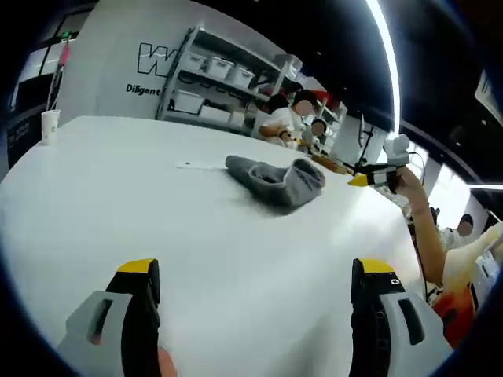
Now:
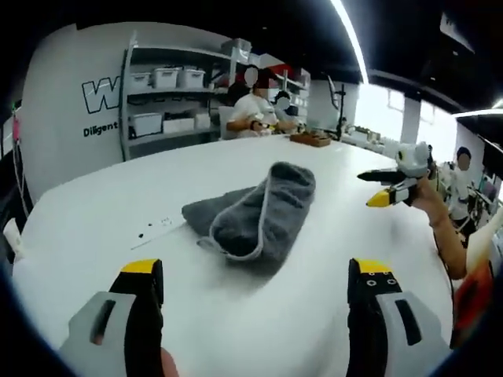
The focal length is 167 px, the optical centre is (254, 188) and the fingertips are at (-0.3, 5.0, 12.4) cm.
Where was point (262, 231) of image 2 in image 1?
[286, 179]
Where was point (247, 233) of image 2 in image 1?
[275, 178]
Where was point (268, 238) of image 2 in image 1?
[288, 186]
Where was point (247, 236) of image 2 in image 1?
[275, 178]
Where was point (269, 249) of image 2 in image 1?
[288, 193]
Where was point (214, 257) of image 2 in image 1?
[242, 190]
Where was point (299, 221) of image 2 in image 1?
[308, 196]
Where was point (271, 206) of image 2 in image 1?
[293, 174]
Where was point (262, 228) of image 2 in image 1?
[286, 178]
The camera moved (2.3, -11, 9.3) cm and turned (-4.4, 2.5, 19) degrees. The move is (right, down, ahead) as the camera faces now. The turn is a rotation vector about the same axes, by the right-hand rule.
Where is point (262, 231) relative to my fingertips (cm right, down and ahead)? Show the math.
Match in image 1: (286, 179)
Lens distortion: small
Without the rotation = (286, 179) rotated by (4.4, -2.5, -19) degrees = (272, 158)
Shift in y = 158 − 231 = -73 px
Pixels from centre = 158 − 188 = -30 px
Depth = (focal length × move down − pixels from centre × move ahead) ÷ shift = (167 × (-11) − (-30) × 9.3) ÷ (-73) = (-1837 − (-279)) ÷ (-73) = -1558 ÷ (-73) = 21.3 cm
Right of the camera ≈ 1.1 cm
Down from the camera ≈ 5.7 cm
Offset = (right, down, depth) − fingertips = (1.1, 5.7, 21.3) − (-0.3, 5.0, 12.4) = (1.4, 0.7, 8.9) cm
If I closed now, would that point be between the fingertips? no
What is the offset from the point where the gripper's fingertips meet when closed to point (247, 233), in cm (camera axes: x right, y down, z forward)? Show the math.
Match in image 1: (275, 178)
Lens distortion: small
Without the rotation = (275, 178) rotated by (4.4, -2.5, -19) degrees = (261, 160)
Shift in y = 160 − 233 = -73 px
Pixels from centre = 160 − 188 = -28 px
Depth = (focal length × move down − pixels from centre × move ahead) ÷ shift = (167 × (-11) − (-28) × 9.3) ÷ (-73) = (-1837 − (-260.4)) ÷ (-73) = -1576.6 ÷ (-73) = 21.6 cm
Right of the camera ≈ -0.9 cm
Down from the camera ≈ 6.1 cm
Offset = (right, down, depth) − fingertips = (-0.9, 6.1, 21.6) − (-0.3, 5.0, 12.4) = (-0.6, 1.1, 9.2) cm
If I closed now, would that point be between the fingertips? no
